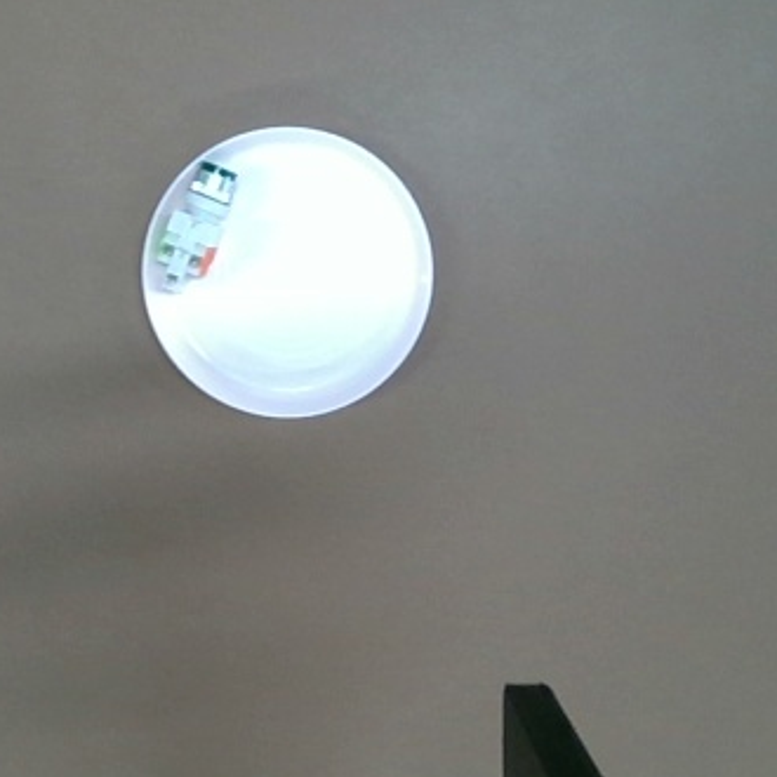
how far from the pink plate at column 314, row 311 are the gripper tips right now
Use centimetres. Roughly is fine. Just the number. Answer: 45
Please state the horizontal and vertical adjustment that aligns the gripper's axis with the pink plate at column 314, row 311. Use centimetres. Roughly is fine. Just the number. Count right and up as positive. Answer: [3, 5]
